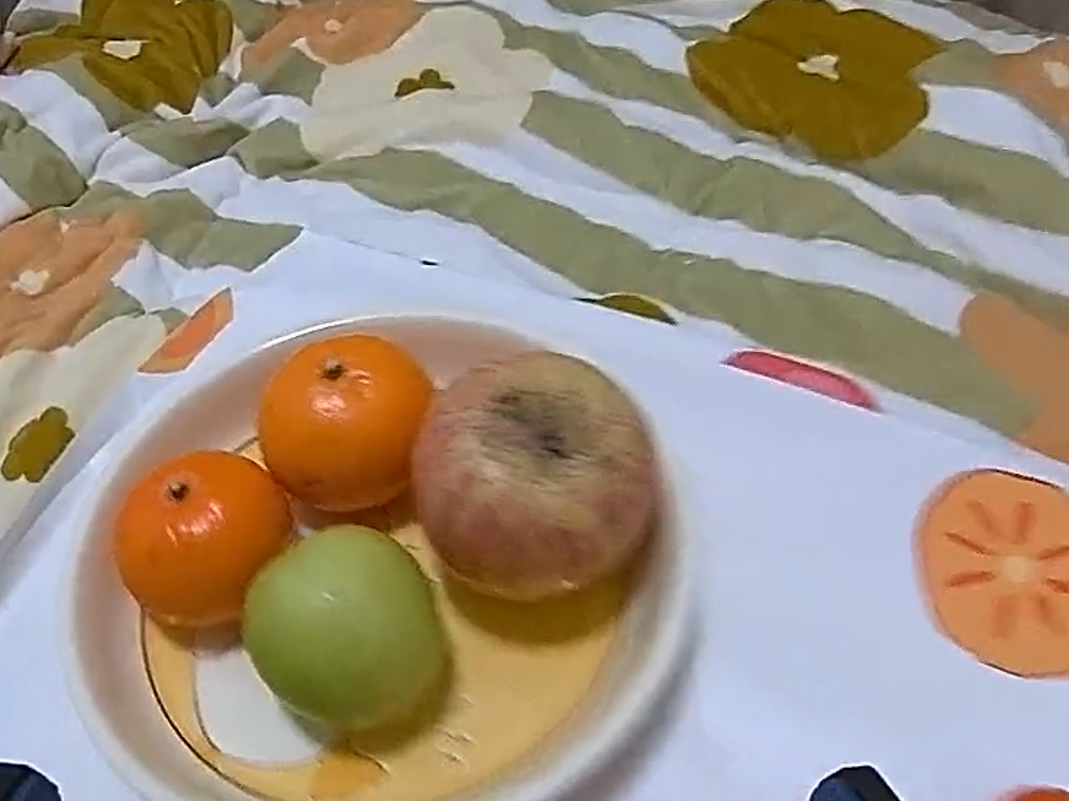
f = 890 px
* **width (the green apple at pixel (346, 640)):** 52 millimetres.
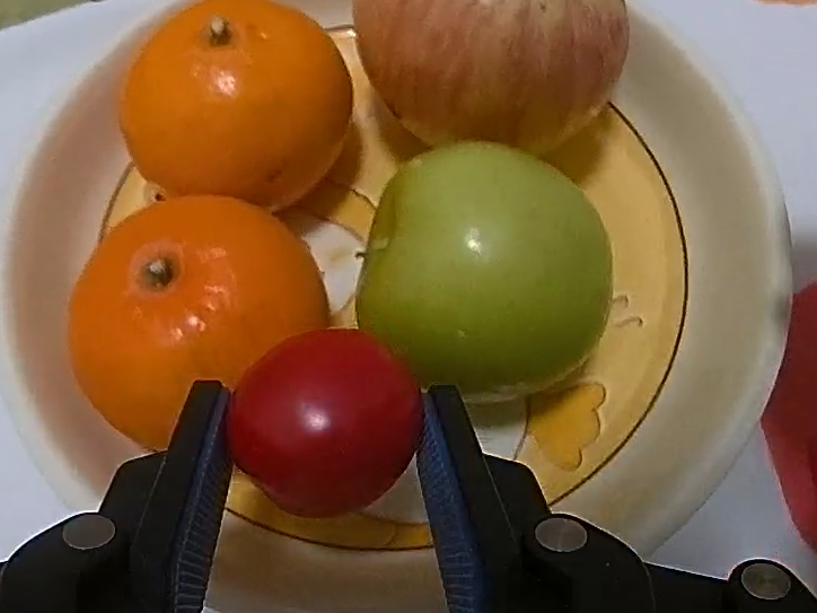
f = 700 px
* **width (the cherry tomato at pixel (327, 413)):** 30 millimetres.
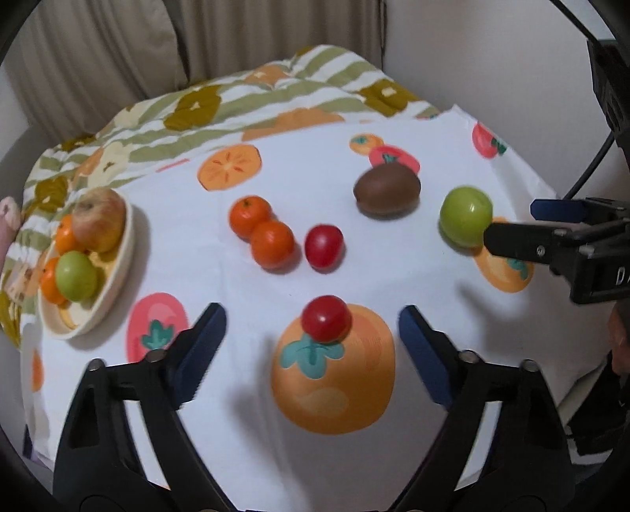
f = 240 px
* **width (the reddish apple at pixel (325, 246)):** 30 millimetres.
